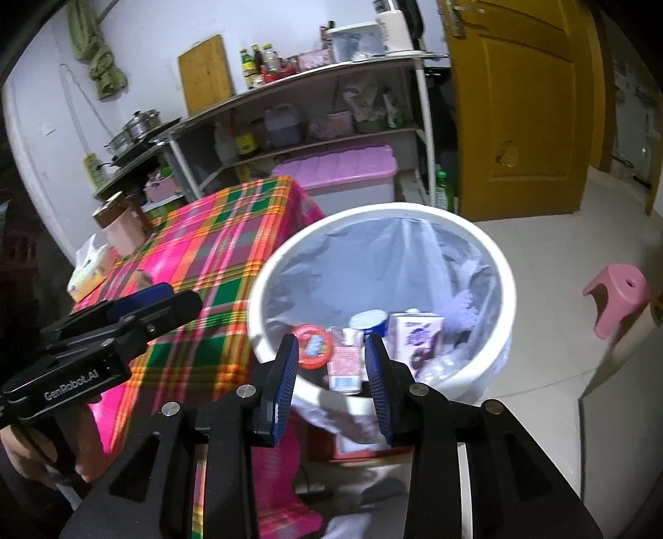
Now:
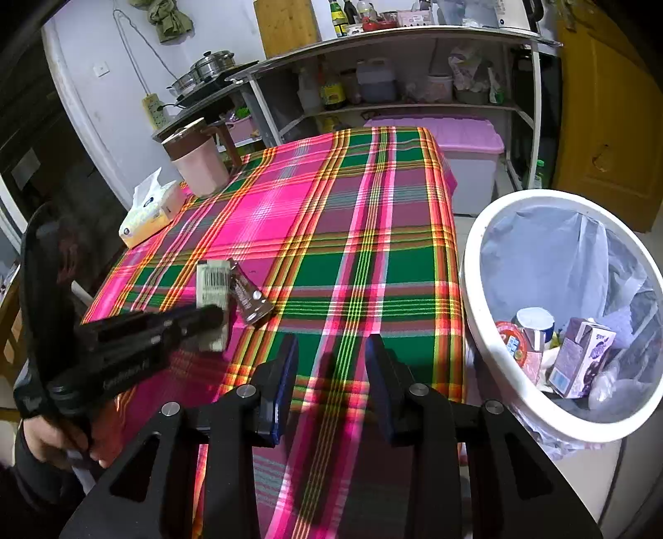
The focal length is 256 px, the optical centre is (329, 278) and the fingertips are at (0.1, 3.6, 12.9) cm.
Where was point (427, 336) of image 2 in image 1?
[222, 337]
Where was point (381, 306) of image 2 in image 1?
[204, 321]
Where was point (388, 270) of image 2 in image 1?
[214, 298]
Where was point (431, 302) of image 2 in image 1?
[230, 314]
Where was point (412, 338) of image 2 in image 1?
[215, 339]
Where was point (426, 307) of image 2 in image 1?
[226, 318]
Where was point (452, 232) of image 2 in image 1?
[263, 263]
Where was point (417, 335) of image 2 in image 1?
[218, 336]
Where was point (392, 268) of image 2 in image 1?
[217, 295]
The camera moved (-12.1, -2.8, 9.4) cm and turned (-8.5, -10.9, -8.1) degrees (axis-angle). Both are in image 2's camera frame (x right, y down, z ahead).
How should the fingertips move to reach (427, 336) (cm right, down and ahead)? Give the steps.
Same point in image 1: (222, 337)
Lens distortion: too large to triangulate
Depth by eye ≈ 14.9 cm
Right of the camera ≈ 6.1 cm
Down from the camera ≈ 3.6 cm
From the fingertips = (right, down, depth) − fingertips = (6.1, 3.6, 14.9) − (0.1, 3.6, 12.9) = (6.0, 0.0, 2.0) cm
Would closing now pinch that exact spot? no
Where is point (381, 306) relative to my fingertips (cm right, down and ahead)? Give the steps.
Same point in image 1: (204, 321)
Lens distortion: too large to triangulate
Depth by eye ≈ 17.4 cm
Right of the camera = (x − centre x) × depth / focal length = (381 − 329) × 17.4 / 256 = 3.5 cm
Down from the camera = (y − centre y) × depth / focal length = (306 − 278) × 17.4 / 256 = 1.9 cm
From the fingertips = (right, down, depth) − fingertips = (3.5, 1.9, 17.4) − (0.1, 3.6, 12.9) = (3.4, -1.7, 4.5) cm
Would closing now pinch that exact spot? no
